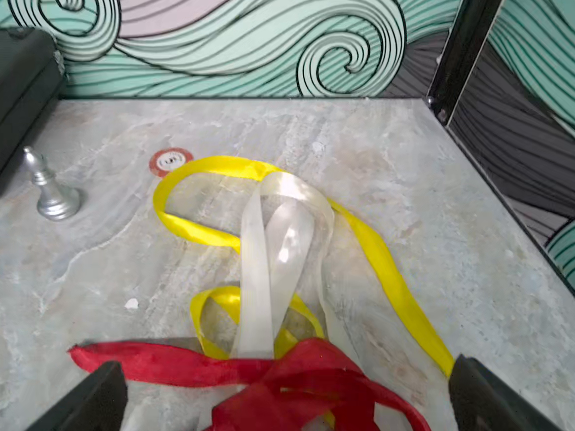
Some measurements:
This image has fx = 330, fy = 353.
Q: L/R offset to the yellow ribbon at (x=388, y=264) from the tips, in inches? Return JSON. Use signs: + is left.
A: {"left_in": -3}
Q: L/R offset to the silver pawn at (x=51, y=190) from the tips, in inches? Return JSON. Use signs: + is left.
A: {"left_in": 7}
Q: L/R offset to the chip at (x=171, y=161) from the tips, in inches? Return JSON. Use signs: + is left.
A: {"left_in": 4}
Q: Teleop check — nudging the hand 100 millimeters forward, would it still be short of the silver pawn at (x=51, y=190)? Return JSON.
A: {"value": true}
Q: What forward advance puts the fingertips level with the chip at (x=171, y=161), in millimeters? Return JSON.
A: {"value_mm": 244}
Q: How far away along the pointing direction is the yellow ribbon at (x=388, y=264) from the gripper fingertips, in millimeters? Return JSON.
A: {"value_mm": 145}
